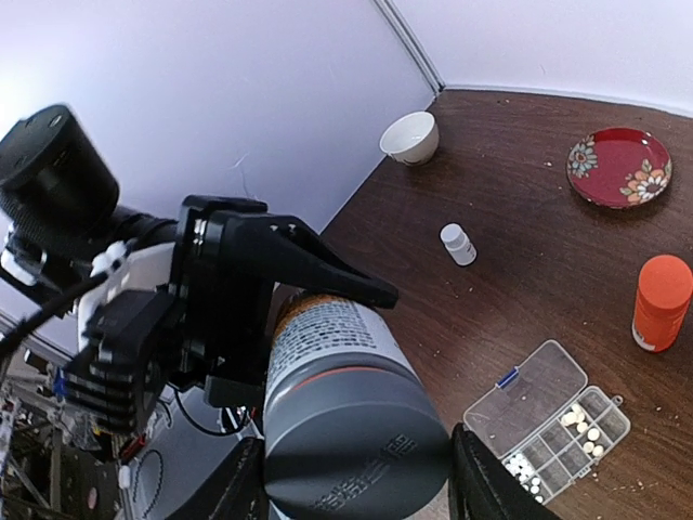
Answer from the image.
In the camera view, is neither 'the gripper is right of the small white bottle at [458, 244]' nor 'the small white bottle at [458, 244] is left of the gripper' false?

No.

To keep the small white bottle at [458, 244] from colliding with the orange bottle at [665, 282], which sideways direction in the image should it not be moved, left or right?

Right.

